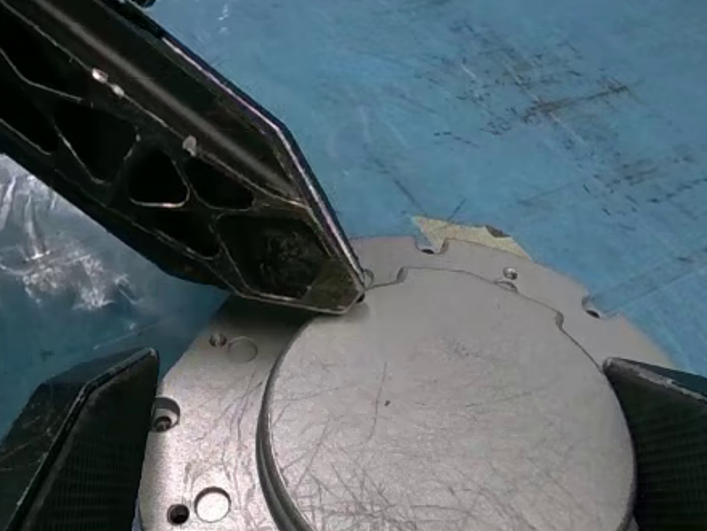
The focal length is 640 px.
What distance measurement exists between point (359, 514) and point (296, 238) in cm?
4.1

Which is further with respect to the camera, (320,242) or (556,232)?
(556,232)

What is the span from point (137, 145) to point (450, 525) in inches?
2.62

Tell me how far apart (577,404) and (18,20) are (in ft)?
0.32

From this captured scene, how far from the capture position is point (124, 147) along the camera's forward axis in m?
0.09

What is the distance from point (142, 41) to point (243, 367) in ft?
0.17

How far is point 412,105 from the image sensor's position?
235mm

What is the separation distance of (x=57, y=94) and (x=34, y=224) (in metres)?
0.10

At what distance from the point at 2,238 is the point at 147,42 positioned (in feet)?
0.34

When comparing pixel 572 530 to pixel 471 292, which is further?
pixel 471 292

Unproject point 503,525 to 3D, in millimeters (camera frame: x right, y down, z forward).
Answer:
(20, 34, 82)

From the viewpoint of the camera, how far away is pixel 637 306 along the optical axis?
18.1cm

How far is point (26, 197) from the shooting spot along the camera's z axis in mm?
177

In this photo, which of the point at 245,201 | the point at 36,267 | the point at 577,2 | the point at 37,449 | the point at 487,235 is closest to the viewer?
the point at 37,449

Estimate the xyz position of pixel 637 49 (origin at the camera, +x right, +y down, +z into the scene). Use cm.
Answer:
(12.0, -9.1, 28.5)

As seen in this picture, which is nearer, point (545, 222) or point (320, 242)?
point (320, 242)

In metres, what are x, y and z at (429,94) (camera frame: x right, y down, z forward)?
(0.028, -0.062, 0.241)

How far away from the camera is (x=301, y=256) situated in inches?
3.88

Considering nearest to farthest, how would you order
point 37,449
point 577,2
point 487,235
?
point 37,449 < point 487,235 < point 577,2

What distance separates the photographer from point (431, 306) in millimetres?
108

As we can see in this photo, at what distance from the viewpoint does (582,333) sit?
112 mm

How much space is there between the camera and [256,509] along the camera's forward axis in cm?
8.5

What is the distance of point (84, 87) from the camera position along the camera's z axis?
86mm
